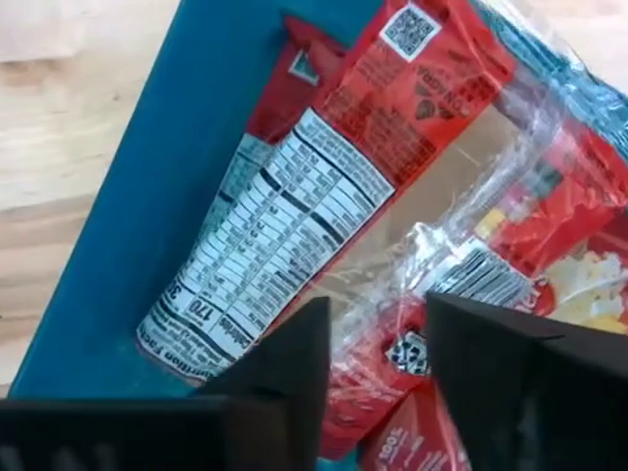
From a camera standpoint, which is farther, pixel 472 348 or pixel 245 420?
pixel 472 348

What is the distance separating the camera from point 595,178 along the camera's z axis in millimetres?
134

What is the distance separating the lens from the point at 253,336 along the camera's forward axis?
15.5 centimetres

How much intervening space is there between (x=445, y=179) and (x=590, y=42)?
0.366 ft

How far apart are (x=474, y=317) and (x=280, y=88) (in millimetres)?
112

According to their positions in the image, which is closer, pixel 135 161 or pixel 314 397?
pixel 314 397

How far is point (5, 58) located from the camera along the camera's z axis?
0.172m

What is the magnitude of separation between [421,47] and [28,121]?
15.7 centimetres

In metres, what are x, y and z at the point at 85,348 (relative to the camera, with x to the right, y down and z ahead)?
(-0.088, 0.044, 0.167)

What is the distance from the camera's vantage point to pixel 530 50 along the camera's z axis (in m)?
0.126

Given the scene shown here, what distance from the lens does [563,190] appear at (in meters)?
0.136

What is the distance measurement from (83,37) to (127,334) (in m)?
0.120

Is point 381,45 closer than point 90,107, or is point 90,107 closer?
point 381,45

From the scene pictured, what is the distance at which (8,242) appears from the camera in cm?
18.4

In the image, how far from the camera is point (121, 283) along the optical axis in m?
0.164

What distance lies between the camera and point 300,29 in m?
0.150

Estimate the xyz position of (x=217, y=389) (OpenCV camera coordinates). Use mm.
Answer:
(-14, 23, 64)

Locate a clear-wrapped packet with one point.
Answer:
(539,228)
